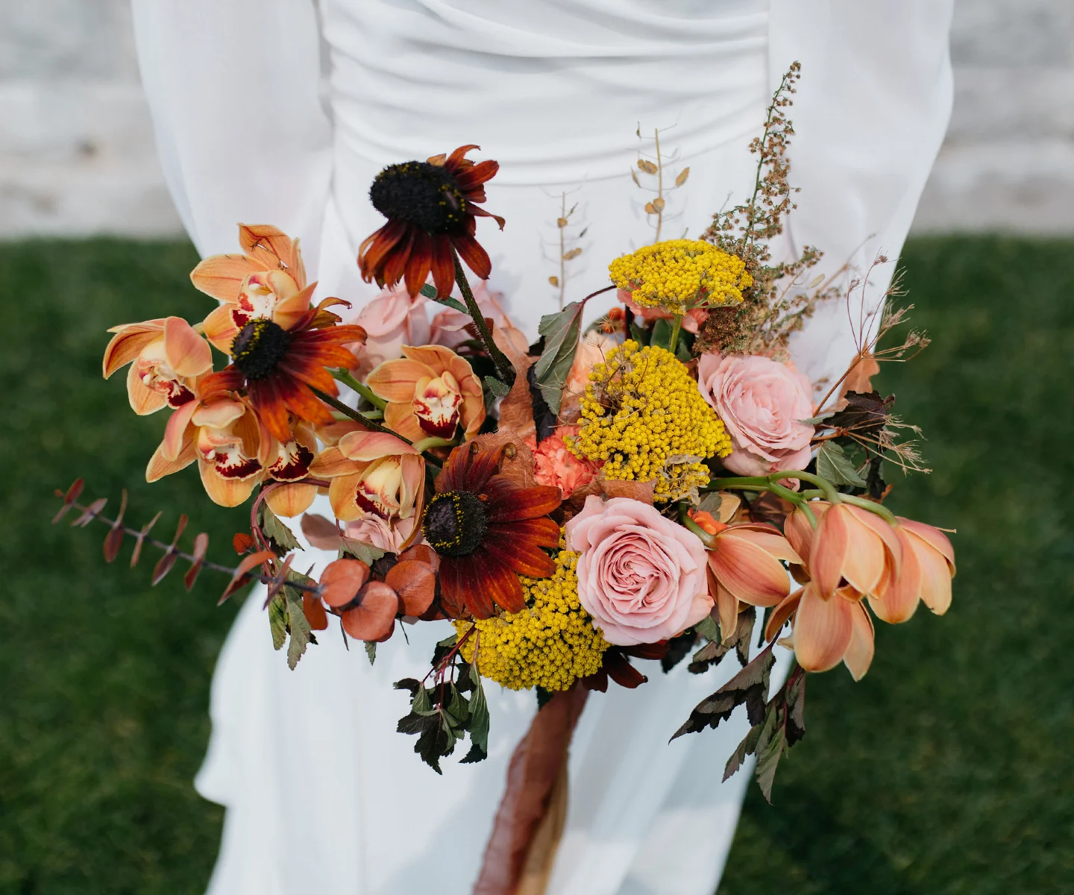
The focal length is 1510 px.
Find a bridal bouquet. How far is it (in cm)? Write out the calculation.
Position in the image: (544, 468)
Opposite edges: (107, 372), (951, 546)
Span in pixels = √((951 − 107)² + (546 − 372)²) = 862 px
Actual span ≈ 44.6 cm
Depth = focal length × actual span ÷ span in pixels = 1510 × 44.6 ÷ 862 = 78.1 cm
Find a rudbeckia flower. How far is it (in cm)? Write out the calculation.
Position in the image: (487, 533)
Opposite edges: (480, 451), (493, 612)
Span in pixels = √((493 − 480)² + (612 − 451)²) = 162 px
Actual span ≈ 8.1 cm
Depth = focal length × actual span ÷ span in pixels = 1510 × 8.1 ÷ 162 = 75.5 cm
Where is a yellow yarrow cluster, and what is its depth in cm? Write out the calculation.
Position in the image: (538, 635)
Opposite edges: (478, 670), (583, 609)
Span in pixels = √((583 − 478)² + (670 − 609)²) = 121 px
Actual span ≈ 6.2 cm
Depth = focal length × actual span ÷ span in pixels = 1510 × 6.2 ÷ 121 = 77.4 cm
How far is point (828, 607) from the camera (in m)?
0.741
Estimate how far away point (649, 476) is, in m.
0.779
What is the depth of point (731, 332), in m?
0.823
